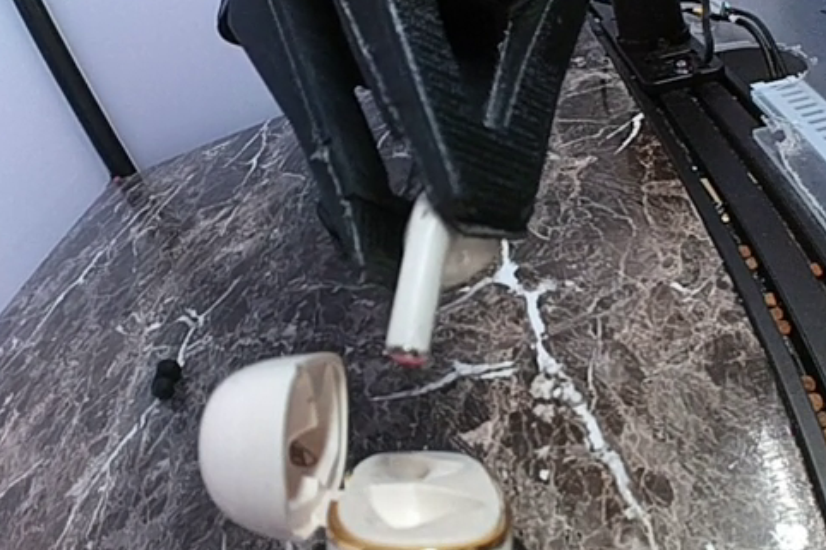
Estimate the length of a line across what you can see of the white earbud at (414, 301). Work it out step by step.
Real span ≈ 1.9 cm
Edges: (386, 350), (454, 233)
Apparent span = √((454 − 386)² + (350 − 233)²) = 135 px
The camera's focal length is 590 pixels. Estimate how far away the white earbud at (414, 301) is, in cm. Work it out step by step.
Distance from the camera = focal length × real span / apparent span = 590 × 1.9 / 135 = 8.3 cm
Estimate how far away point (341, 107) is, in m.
0.10
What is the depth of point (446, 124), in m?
0.08
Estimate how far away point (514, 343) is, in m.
0.27
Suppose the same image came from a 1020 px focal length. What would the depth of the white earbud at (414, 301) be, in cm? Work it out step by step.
Distance from the camera = focal length × real span / apparent span = 1020 × 1.9 / 135 = 14.4 cm
